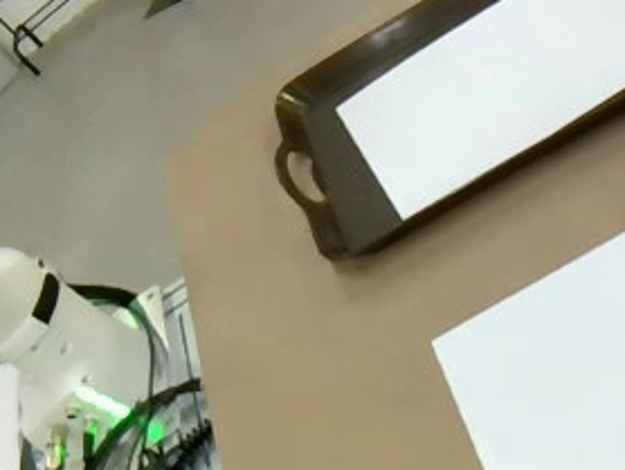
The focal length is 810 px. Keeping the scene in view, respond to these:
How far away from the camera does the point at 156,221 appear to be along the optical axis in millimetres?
2573

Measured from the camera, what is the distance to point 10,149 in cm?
371.9

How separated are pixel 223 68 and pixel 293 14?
316 millimetres

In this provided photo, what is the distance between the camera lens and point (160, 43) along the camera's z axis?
3.417 metres

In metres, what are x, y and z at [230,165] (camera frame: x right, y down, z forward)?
(-0.091, -0.077, 0.890)

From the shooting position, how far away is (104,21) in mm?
4045

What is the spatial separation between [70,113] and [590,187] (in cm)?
322.9

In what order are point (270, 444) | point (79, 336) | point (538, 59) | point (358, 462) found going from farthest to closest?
point (79, 336) > point (538, 59) > point (270, 444) > point (358, 462)

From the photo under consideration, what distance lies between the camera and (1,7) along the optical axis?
418.7 cm

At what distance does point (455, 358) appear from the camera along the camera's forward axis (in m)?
0.578

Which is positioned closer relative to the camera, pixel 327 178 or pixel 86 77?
pixel 327 178

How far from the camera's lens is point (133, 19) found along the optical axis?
12.503 feet

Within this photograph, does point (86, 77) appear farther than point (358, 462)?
Yes

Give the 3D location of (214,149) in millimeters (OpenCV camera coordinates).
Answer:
(-113, -99, 929)

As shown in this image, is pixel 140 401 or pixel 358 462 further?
pixel 140 401

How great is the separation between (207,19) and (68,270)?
1.233 metres

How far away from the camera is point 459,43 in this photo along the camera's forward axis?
799 mm

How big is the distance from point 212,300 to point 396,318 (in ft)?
0.695

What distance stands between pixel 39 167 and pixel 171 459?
2791 millimetres

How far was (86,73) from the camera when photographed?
3.717m

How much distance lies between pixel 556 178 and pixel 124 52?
10.681 ft

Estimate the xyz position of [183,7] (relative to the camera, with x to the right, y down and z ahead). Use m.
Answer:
(-0.596, -1.020, 3.537)

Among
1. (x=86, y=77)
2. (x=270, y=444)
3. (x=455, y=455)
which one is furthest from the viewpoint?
(x=86, y=77)
